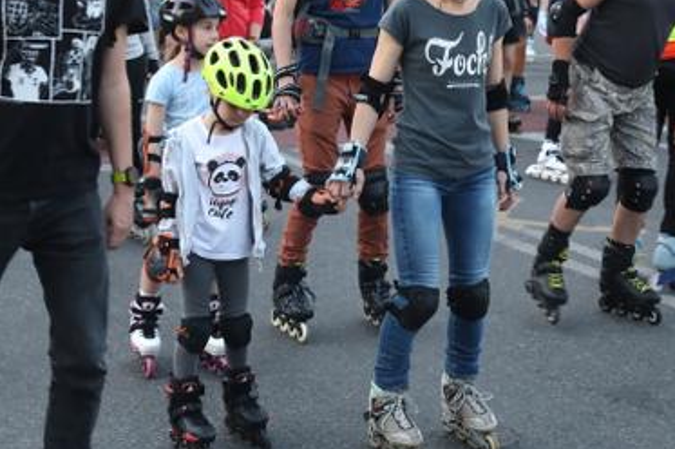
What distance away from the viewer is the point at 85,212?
3845mm

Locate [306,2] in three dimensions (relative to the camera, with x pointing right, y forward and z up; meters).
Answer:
(-0.14, 6.31, 1.03)

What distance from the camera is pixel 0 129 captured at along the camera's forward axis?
367cm

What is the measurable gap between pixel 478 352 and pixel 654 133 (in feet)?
6.56

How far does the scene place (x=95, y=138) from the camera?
156 inches

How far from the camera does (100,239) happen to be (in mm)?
3904

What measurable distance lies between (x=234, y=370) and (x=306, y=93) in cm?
183

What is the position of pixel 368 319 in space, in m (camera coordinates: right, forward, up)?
(0.15, 6.65, -0.47)

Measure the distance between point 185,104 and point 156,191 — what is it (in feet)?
4.51

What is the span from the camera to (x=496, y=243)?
330 inches

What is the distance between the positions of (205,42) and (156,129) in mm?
438

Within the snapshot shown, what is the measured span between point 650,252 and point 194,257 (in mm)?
4180

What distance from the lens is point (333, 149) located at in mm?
6505

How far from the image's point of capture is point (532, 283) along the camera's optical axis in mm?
6708

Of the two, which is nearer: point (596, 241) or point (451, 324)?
point (451, 324)

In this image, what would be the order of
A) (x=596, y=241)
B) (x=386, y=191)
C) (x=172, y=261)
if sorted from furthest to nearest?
(x=596, y=241) → (x=386, y=191) → (x=172, y=261)

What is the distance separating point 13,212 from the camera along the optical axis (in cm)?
373

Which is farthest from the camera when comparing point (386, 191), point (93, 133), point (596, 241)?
point (596, 241)

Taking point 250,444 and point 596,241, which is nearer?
point 250,444

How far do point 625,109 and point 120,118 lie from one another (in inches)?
125

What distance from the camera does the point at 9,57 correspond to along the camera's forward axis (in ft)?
11.9

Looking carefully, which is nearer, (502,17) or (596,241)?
(502,17)

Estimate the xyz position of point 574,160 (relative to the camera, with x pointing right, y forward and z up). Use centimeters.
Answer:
(114, 649, 31)
